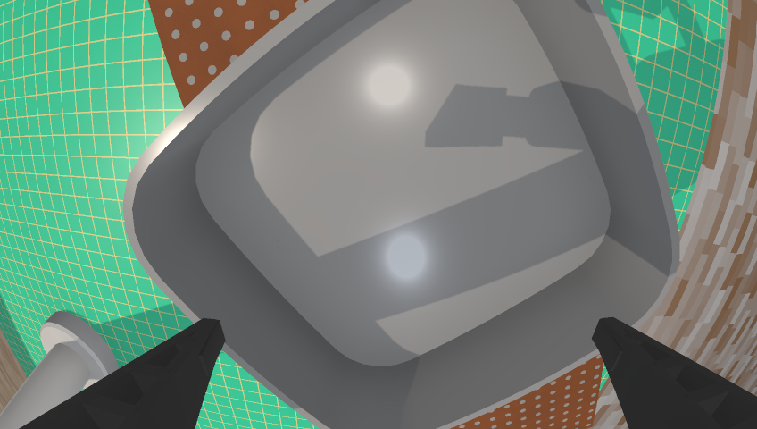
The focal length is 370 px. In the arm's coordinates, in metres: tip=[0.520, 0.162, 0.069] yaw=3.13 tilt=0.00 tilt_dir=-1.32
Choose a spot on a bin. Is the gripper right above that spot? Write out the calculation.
Bin: at (411, 206)
Spot straight below the gripper: (400, 188)
Gap right in the image ≈ 0.007 m
Gap up in the image ≈ -0.010 m
Image right, in the arm's axes = (cos(yaw), sin(yaw)) = (cos(3.13), sin(3.13)) = (-1.000, 0.012)
Image up, in the arm's axes = (-sin(yaw), cos(yaw)) = (-0.012, -1.000)
Move = gap right * image right + gap up * image up = 0.007 * (-1.000, 0.012) + (-0.010) * (-0.012, -1.000) = (-0.007, 0.010) m
Target = tip + move = (0.520, 0.162) + (-0.007, 0.010) = (0.513, 0.172) m
Distance to move = sqrt((-0.007)^2 + 0.010^2) = 0.012 m
Lined up (within 0.02 m)? 0.012 < 0.02, so yes
